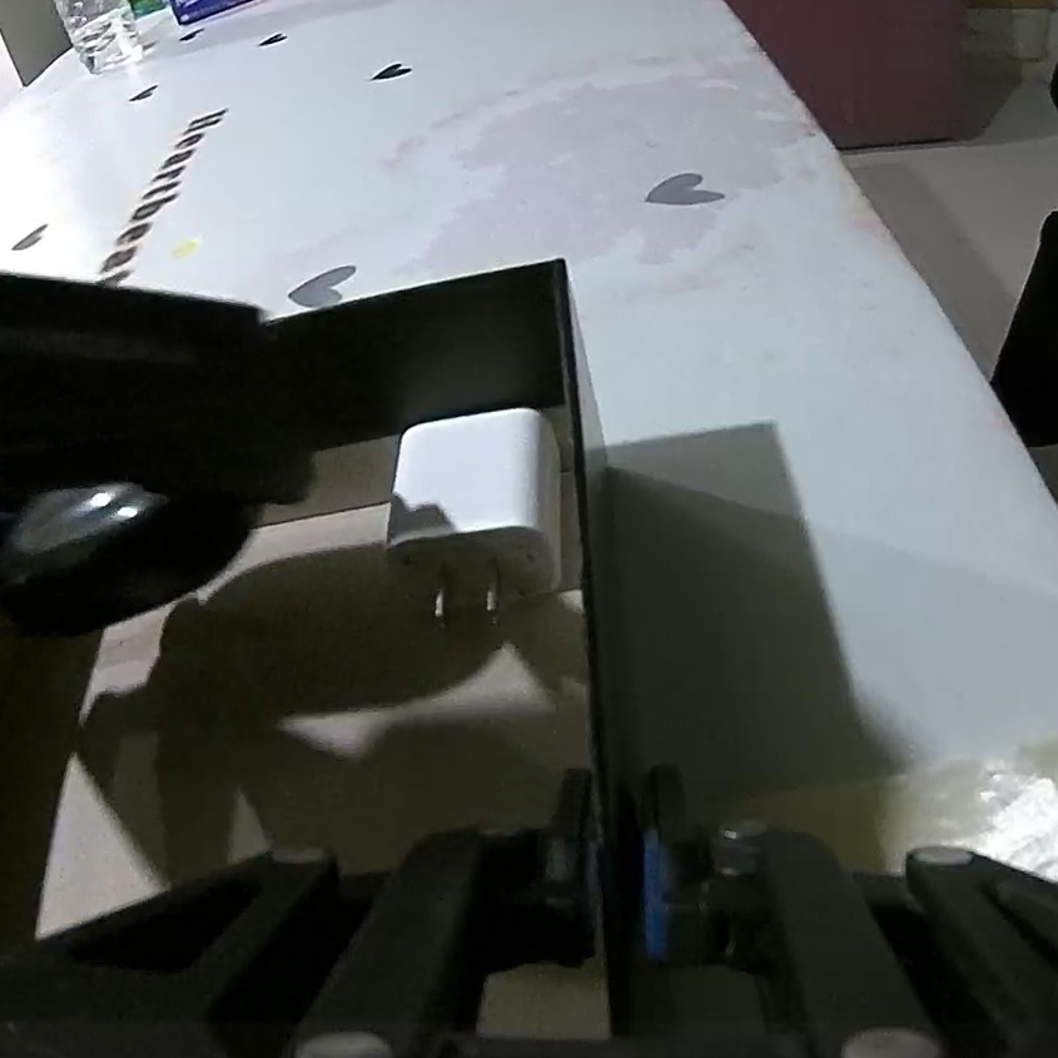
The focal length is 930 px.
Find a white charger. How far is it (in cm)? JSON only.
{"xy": [470, 534], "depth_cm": 21.5}
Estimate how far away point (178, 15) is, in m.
0.737
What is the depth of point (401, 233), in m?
0.370
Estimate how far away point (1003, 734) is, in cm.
19.3
